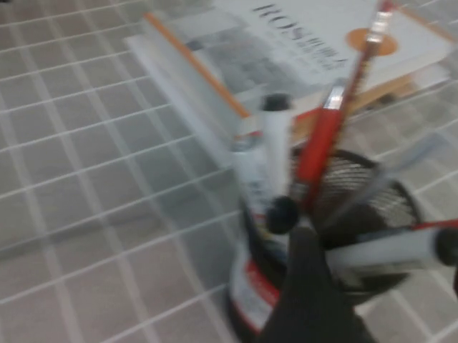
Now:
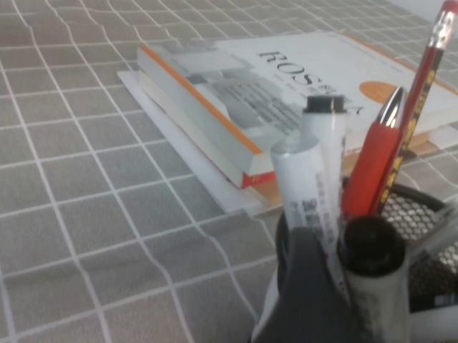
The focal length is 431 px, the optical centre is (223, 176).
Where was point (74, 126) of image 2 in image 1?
[89, 98]
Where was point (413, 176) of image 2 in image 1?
[393, 118]
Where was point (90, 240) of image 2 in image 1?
[109, 200]
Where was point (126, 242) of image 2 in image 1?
[138, 200]
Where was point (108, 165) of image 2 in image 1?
[120, 132]
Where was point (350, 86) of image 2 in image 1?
[337, 36]
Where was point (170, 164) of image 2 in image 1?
[173, 127]
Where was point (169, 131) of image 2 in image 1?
[173, 94]
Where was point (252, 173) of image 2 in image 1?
[240, 134]
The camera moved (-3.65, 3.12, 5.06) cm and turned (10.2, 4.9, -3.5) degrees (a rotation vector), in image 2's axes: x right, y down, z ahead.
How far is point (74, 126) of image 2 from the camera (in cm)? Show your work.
Same point in image 1: (89, 98)
Lens distortion: small
With the camera's turn undone = (89, 98) rotated by (-10.2, -4.9, 3.5) degrees = (53, 165)
Parallax in y = 165 − 126 = 39 px
Pixels from centre = 165 − 176 = -11 px
Depth = (focal length × move down − pixels from centre × move ahead) ÷ parallax = (431 × 3.12 − (-11) × 5.06) ÷ 39 = (1344.72 − (-55.66)) ÷ 39 = 1400.38 ÷ 39 = 35.9 cm
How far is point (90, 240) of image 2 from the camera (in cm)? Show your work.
Same point in image 1: (109, 200)
Lens distortion: small
With the camera's turn undone = (109, 200) rotated by (-10.2, -4.9, 3.5) degrees = (61, 272)
Parallax in y = 272 − 240 = 32 px
Pixels from centre = 272 − 176 = 96 px
Depth = (focal length × move down − pixels from centre × move ahead) ÷ parallax = (431 × 3.12 − 96 × 5.06) ÷ 32 = (1344.72 − 485.76) ÷ 32 = 858.96 ÷ 32 = 26.8 cm
